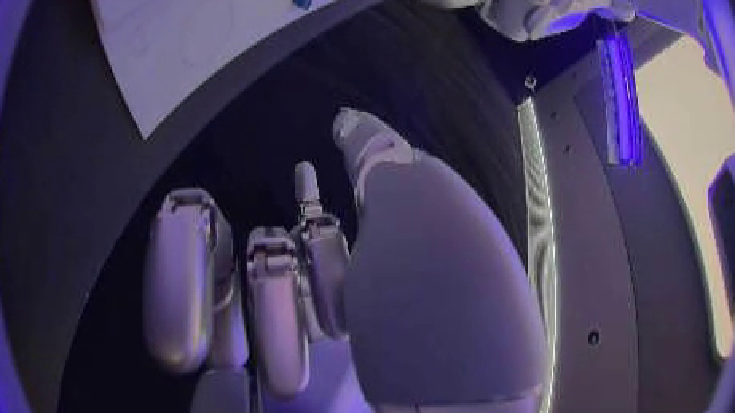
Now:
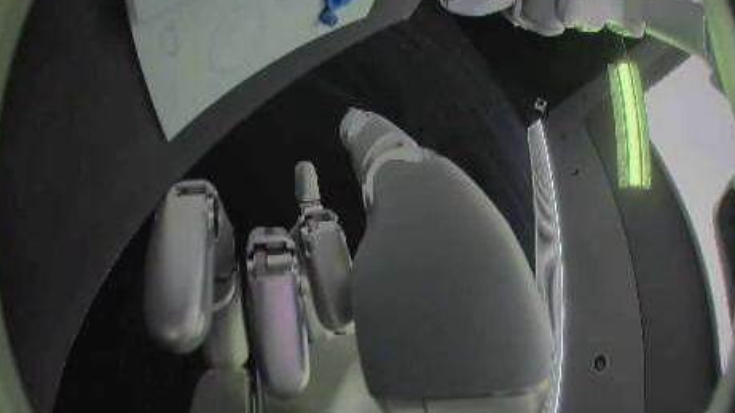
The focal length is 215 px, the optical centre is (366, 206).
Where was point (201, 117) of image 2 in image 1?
[177, 111]
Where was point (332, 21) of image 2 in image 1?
[306, 4]
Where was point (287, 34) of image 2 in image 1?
[260, 20]
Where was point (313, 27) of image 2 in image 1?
[287, 11]
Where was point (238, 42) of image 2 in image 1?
[208, 32]
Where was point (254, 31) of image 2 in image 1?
[224, 20]
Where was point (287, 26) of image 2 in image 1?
[260, 12]
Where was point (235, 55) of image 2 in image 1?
[206, 45]
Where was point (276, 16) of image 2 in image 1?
[247, 3]
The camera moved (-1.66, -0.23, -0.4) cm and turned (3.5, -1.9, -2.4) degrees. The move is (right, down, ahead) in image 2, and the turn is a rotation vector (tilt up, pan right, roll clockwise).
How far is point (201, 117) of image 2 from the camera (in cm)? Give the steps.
Match in image 1: (177, 111)
Lens distortion: too large to triangulate
Depth by eye: about 20.2 cm
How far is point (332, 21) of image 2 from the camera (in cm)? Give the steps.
Match in image 1: (306, 4)
Lens distortion: too large to triangulate
Depth by eye: about 26.0 cm
